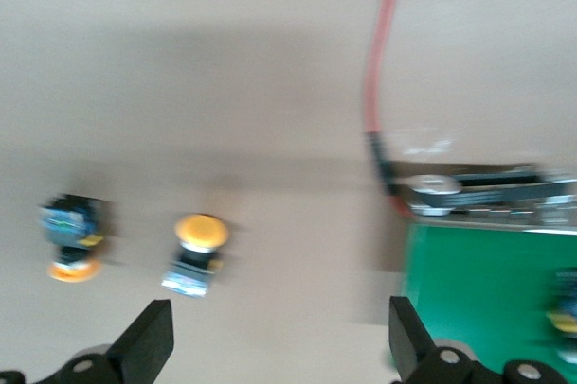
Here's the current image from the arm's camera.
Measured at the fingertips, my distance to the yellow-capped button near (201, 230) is 18.4 cm.
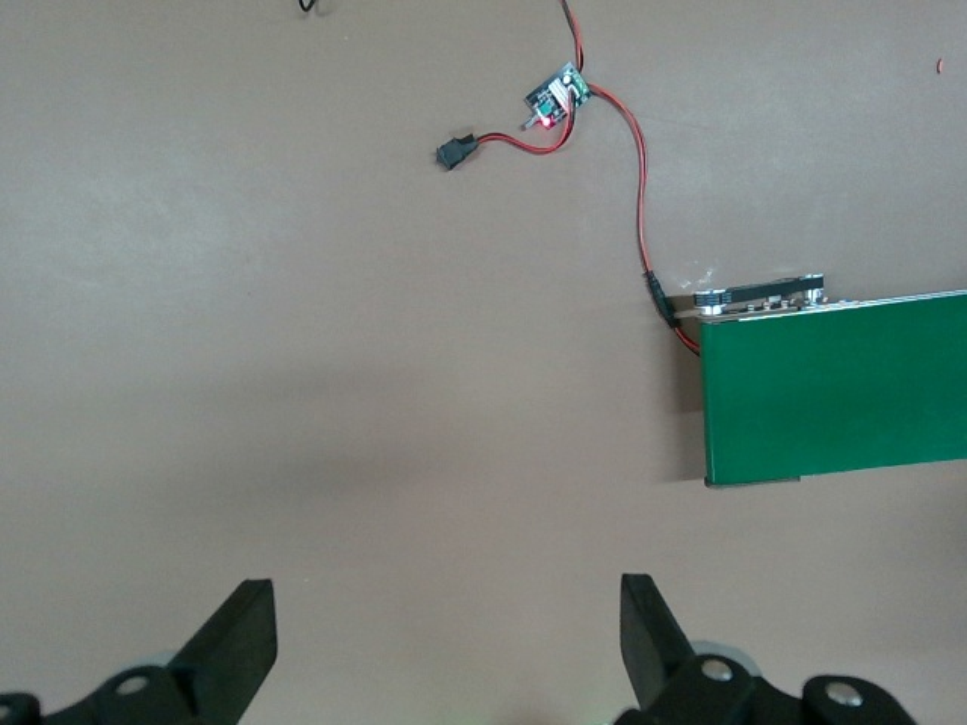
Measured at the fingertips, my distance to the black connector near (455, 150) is 44.7 cm.
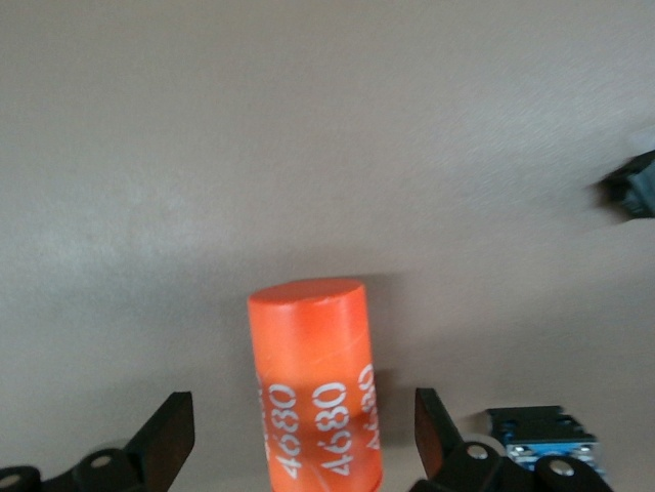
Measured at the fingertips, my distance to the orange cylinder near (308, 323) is 4.5 cm.
